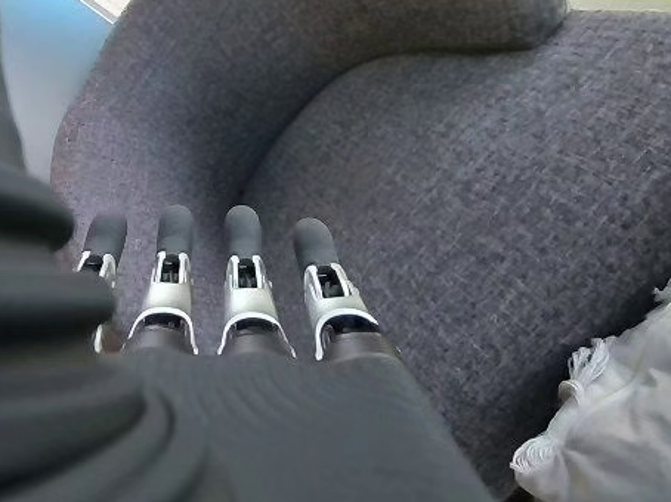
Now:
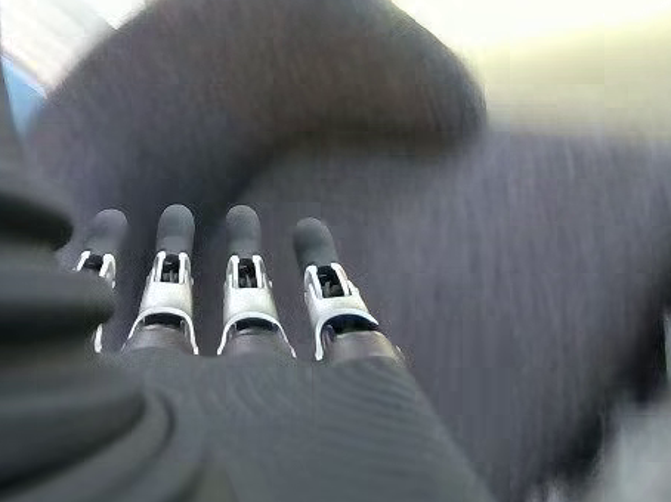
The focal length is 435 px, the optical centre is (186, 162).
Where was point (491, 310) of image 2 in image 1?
[549, 209]
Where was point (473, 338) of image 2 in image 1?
[528, 234]
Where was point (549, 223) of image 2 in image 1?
[618, 124]
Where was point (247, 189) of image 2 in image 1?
[307, 110]
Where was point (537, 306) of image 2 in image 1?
[596, 203]
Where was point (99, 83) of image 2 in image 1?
[159, 10]
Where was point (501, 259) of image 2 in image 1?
[565, 160]
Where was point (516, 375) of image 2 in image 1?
[568, 266]
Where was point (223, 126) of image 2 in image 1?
[283, 47]
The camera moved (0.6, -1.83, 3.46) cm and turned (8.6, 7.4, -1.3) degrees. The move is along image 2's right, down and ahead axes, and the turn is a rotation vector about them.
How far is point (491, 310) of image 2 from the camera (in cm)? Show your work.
Same point in image 1: (549, 209)
Lens distortion: small
Without the rotation = (549, 209) rotated by (-8.6, -7.4, 1.3) degrees = (469, 276)
Shift in y = 276 - 310 = -34 px
Pixels from centre = 276 - 162 = 114 px
Depth = (focal length * move down - pixels from centre * move ahead) / shift = (435 * (-1.83) - 114 * 3.46) / (-34) = (-796.05 - 394.44) / (-34) = -1190.49 / (-34) = 35.0 cm
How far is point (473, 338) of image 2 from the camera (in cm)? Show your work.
Same point in image 1: (528, 234)
Lens distortion: small
Without the rotation = (528, 234) rotated by (-8.6, -7.4, 1.3) degrees = (453, 301)
Shift in y = 301 - 338 = -37 px
Pixels from centre = 301 - 162 = 139 px
Depth = (focal length * move down - pixels from centre * move ahead) / shift = (435 * (-1.83) - 139 * 3.46) / (-37) = (-796.05 - 480.94) / (-37) = -1276.99 / (-37) = 34.5 cm
